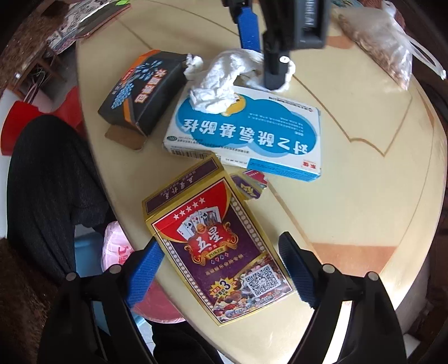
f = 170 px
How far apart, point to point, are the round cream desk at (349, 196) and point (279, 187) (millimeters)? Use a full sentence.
The segment joining the round cream desk at (349, 196) and point (279, 187) has a length of 71 millimeters.
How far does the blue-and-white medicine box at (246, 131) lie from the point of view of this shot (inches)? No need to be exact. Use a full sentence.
The blue-and-white medicine box at (246, 131) lies at roughly 4 inches from the camera.
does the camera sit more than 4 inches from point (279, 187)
yes
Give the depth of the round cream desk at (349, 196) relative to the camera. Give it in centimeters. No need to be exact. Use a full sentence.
The depth of the round cream desk at (349, 196) is 12 centimeters.
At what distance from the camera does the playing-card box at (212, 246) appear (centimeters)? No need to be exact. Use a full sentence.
From the viewpoint of this photo, the playing-card box at (212, 246) is 9 centimeters away.
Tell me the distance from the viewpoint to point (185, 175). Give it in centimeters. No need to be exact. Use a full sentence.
From where the picture was taken, point (185, 175) is about 11 centimeters away.
